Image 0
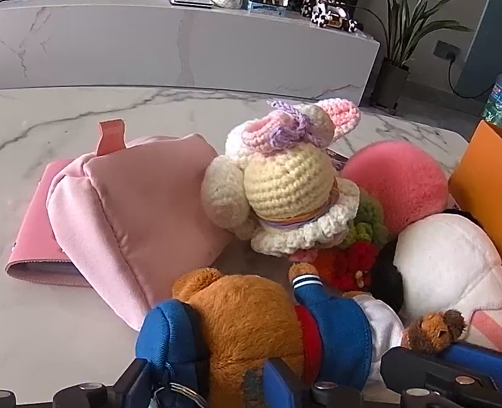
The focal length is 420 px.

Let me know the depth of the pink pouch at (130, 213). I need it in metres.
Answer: 0.189m
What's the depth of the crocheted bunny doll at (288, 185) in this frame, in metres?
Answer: 0.204m
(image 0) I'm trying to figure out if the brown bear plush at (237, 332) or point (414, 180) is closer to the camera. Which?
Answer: the brown bear plush at (237, 332)
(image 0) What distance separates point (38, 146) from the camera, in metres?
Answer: 0.327m
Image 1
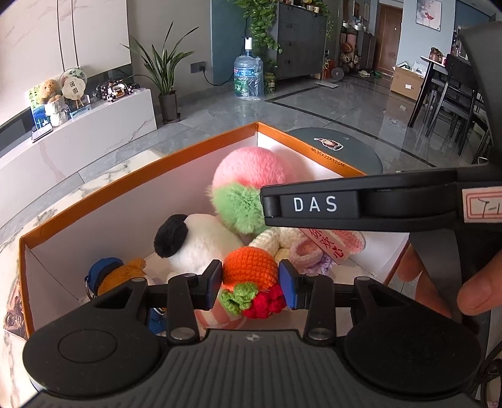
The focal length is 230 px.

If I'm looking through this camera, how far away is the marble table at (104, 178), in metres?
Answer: 0.373m
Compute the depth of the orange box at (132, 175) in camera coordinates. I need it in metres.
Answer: 0.188m
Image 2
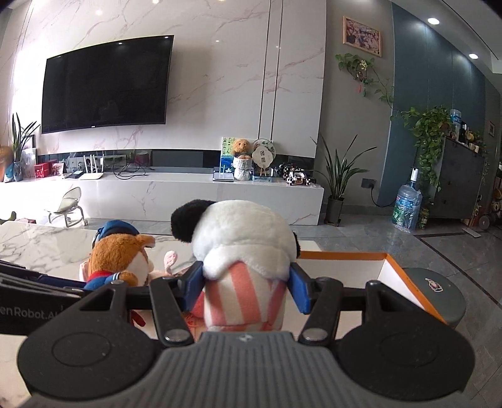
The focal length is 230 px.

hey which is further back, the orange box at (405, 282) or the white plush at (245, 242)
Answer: the orange box
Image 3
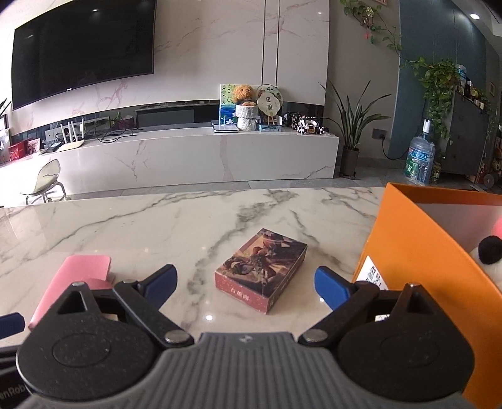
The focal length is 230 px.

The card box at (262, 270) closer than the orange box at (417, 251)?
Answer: no
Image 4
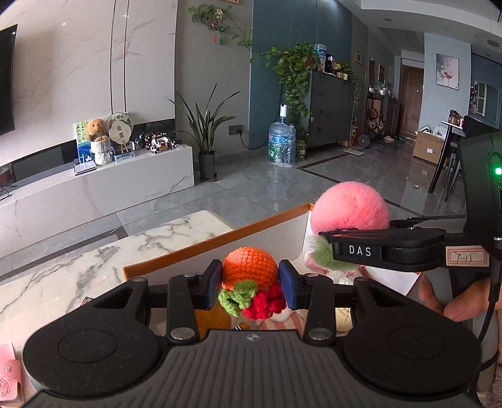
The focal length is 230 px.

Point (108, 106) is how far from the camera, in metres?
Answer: 1.230m
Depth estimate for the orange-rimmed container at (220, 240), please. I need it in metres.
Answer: 0.281m
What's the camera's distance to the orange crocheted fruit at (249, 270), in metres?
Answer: 0.131m
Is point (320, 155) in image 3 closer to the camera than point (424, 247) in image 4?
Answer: no
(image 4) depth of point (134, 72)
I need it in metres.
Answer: 1.250m
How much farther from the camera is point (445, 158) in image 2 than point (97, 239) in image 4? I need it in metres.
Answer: 0.585m
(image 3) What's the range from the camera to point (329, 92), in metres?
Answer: 1.515m
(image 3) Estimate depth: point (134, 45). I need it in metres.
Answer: 1.017m
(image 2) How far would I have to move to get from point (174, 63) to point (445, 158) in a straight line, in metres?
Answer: 2.572m
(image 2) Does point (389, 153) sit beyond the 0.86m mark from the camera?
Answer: yes
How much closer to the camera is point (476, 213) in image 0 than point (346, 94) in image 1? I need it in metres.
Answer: 2.028m
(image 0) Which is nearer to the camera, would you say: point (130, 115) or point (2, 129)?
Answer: point (2, 129)
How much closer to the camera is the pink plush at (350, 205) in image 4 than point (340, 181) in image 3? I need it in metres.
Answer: 1.348m
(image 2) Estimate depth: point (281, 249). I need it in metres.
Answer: 0.132m
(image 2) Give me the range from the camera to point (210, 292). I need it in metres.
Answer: 0.121m
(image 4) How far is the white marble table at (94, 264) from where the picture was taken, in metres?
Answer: 0.366m
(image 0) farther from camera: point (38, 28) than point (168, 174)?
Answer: yes
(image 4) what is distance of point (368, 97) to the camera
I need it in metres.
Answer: 3.896m
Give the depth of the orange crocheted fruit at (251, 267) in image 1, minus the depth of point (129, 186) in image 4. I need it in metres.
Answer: -1.196m
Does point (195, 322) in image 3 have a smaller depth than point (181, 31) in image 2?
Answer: yes
